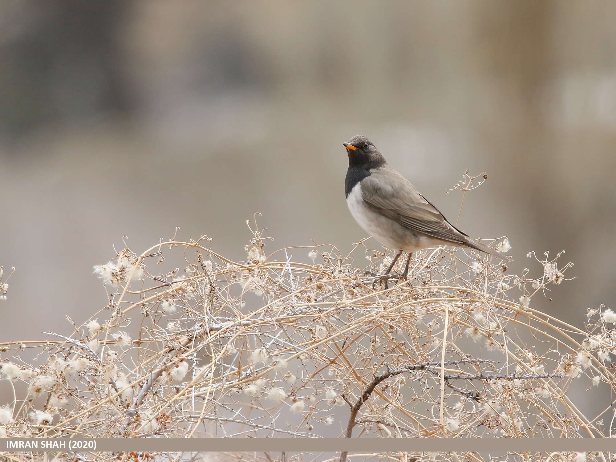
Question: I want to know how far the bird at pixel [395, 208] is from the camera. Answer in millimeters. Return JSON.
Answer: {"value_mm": 787}

